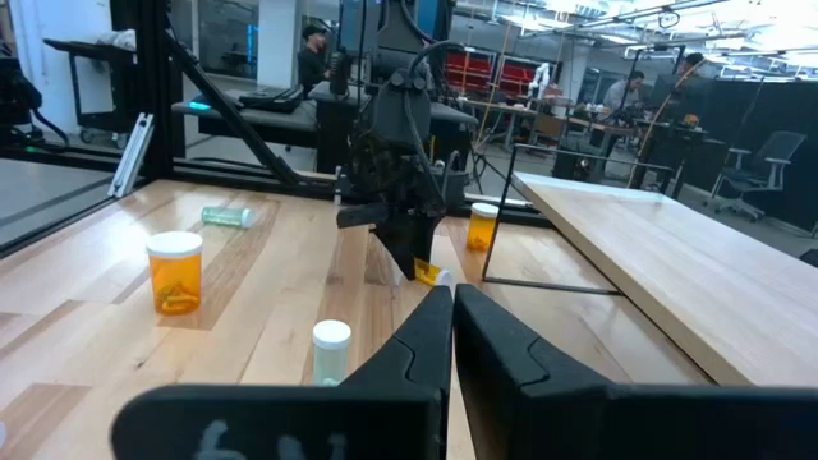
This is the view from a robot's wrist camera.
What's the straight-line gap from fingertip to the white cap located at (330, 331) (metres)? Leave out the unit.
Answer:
0.200
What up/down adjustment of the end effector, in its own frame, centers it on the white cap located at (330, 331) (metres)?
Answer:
down: 0.112
